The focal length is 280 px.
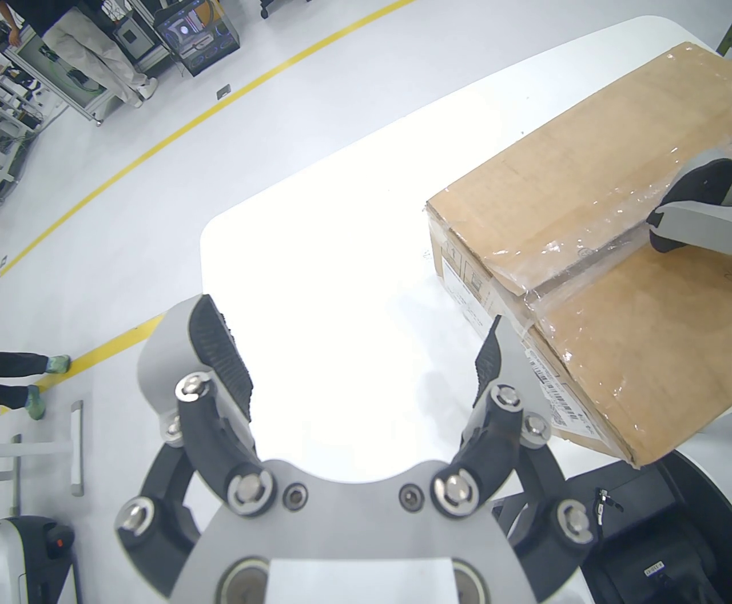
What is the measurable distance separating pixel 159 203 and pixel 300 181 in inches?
67.50

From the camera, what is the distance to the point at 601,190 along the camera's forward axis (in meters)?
0.199

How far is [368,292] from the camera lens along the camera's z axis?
414mm

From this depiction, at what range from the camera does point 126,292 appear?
5.071ft

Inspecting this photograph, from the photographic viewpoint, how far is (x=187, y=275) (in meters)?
1.437

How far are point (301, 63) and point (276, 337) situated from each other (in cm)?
209.7

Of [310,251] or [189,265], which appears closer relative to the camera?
[310,251]

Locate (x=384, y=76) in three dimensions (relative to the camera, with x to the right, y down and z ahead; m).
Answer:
(0.160, -1.261, 1.457)

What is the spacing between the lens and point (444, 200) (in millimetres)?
238

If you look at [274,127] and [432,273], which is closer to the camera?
[432,273]

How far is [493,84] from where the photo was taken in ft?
1.499

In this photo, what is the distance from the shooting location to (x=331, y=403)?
0.382 m

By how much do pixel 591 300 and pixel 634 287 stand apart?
30 mm

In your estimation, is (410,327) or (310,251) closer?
(410,327)

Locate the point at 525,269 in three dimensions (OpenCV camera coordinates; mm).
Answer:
(126, -27, 199)

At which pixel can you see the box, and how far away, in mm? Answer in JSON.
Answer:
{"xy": [600, 227], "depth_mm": 191}

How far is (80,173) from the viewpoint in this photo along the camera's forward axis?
2.230 metres

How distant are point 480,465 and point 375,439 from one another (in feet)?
1.026
